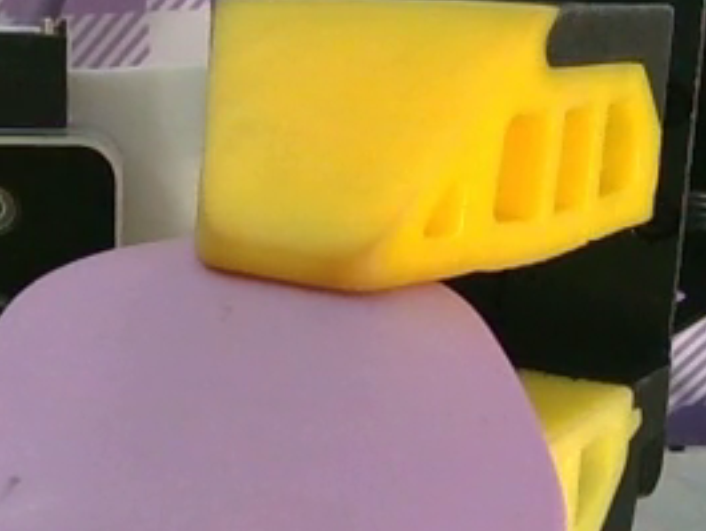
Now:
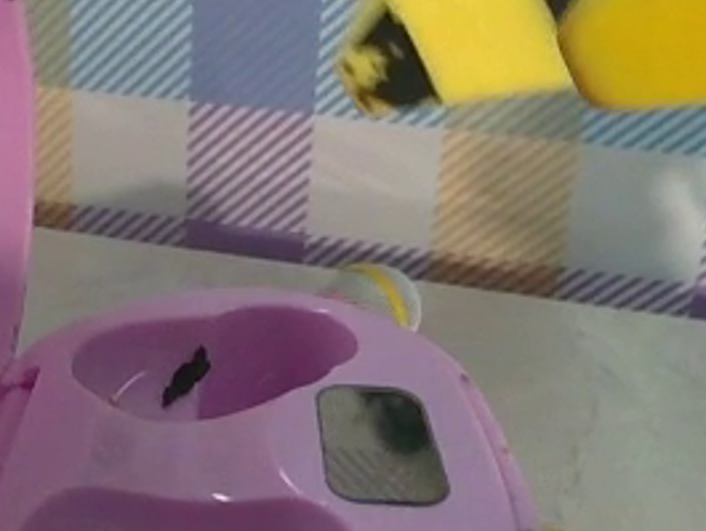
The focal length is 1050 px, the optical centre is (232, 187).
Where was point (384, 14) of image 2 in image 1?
hidden
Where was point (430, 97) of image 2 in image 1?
hidden
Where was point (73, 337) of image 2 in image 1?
moved
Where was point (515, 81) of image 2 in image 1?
hidden
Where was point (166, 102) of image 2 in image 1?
hidden
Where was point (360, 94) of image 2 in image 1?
hidden
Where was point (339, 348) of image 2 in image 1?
moved
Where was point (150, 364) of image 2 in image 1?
moved
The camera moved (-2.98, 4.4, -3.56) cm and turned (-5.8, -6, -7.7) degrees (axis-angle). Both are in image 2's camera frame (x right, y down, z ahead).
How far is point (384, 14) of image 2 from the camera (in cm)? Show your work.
In image 1: hidden, so can't triangulate
Estimated depth ~ 24.4 cm
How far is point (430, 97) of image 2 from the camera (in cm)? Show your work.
In image 1: hidden, so can't triangulate
Estimated depth ~ 24.9 cm
